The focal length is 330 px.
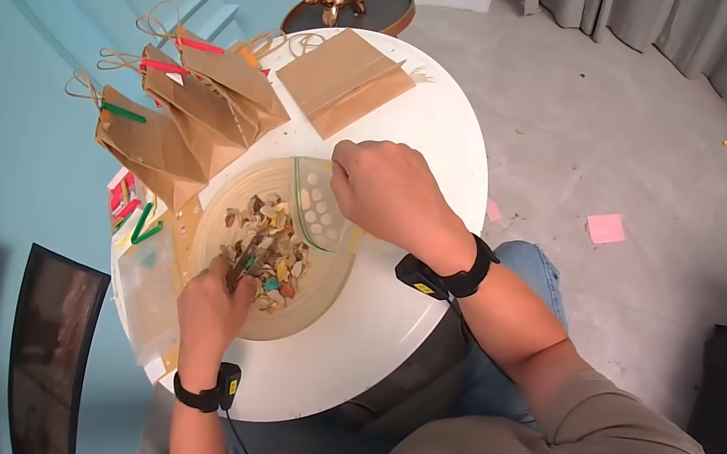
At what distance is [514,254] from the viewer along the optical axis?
1.467 ft

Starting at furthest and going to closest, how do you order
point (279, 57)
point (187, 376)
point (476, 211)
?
point (279, 57)
point (476, 211)
point (187, 376)

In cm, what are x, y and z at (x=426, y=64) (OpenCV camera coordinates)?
(12.5, -33.3, 60.3)

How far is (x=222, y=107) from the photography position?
0.626 metres

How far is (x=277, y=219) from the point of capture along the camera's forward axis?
1.682ft

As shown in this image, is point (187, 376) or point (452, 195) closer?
point (187, 376)

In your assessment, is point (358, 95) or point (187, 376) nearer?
point (187, 376)

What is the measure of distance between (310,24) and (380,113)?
82.4 cm

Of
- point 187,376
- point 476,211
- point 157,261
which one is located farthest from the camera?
point 157,261

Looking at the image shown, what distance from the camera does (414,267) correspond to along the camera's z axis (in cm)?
34.1

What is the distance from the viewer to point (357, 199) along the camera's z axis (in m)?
0.298

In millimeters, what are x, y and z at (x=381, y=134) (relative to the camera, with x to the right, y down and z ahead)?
(31, -163, 563)

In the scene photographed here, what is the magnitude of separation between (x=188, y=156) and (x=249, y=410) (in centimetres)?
49.5

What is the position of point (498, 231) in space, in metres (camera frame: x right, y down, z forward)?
(0.463, 0.018, 1.062)

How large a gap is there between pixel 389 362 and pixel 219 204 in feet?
1.270

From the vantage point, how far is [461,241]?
30.3 centimetres

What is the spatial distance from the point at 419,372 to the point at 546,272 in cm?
70.2

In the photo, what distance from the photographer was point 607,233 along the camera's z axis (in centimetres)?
93.6

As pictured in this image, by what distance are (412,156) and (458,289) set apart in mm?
140

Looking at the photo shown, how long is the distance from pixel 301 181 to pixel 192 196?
1.163 ft

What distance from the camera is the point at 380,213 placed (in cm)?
29.5

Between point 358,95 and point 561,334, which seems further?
point 358,95

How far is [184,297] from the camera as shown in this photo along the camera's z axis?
1.255 feet
